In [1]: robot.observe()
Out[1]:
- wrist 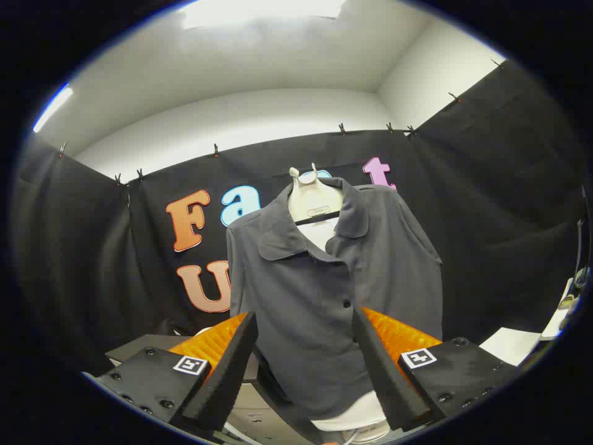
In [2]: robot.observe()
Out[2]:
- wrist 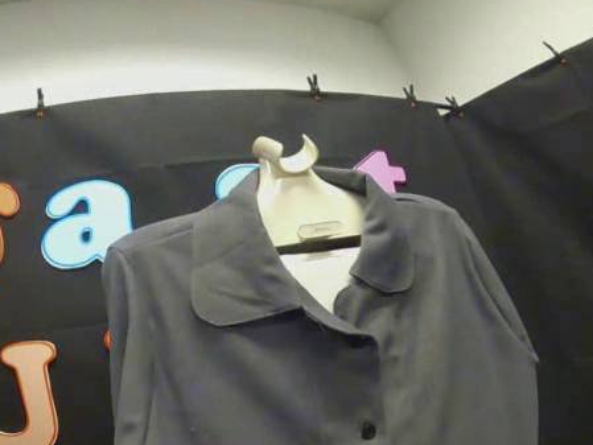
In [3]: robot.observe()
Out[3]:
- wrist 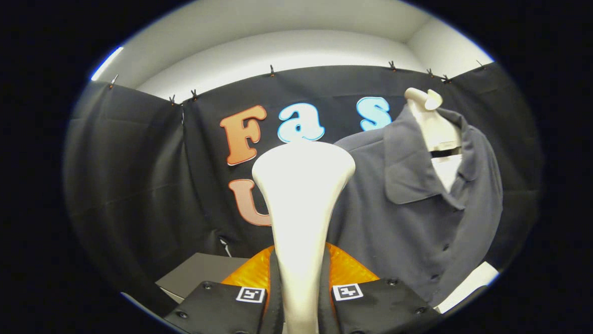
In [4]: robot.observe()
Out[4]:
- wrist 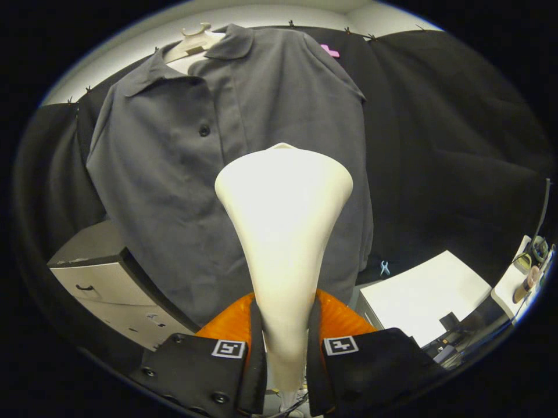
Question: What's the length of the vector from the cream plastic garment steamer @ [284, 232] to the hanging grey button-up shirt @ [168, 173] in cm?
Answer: 22.2 cm

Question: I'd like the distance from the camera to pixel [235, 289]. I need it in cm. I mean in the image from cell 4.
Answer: 29.8 cm

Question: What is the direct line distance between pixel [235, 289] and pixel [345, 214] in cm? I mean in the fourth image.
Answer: 23.3 cm

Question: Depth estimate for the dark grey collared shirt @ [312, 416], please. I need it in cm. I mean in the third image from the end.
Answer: 34.7 cm

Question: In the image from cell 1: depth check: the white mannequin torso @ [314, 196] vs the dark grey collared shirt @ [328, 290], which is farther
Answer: The white mannequin torso

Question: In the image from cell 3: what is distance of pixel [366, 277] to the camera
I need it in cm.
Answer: 7.0 cm

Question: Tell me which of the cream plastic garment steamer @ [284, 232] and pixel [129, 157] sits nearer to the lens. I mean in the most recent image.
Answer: The cream plastic garment steamer @ [284, 232]

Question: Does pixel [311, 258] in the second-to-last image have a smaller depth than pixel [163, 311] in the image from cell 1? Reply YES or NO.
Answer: YES

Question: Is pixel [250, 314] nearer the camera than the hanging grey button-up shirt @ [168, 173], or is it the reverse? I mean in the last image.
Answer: Pixel [250, 314]

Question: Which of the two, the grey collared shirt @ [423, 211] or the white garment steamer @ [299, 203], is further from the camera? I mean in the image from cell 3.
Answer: The grey collared shirt

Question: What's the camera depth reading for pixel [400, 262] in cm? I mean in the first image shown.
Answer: 38.6 cm

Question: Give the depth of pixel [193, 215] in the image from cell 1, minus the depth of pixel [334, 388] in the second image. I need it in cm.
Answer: 71.3 cm

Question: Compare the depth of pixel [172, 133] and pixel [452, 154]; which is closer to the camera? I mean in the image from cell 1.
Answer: Pixel [452, 154]

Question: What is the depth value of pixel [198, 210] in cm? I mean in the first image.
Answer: 108.3 cm

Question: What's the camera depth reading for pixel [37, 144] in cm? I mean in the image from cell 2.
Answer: 103.3 cm

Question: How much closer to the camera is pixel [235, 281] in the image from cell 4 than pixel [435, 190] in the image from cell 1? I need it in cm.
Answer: 89.0 cm

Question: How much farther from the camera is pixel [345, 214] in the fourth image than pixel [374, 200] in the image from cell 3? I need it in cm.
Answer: 5.1 cm

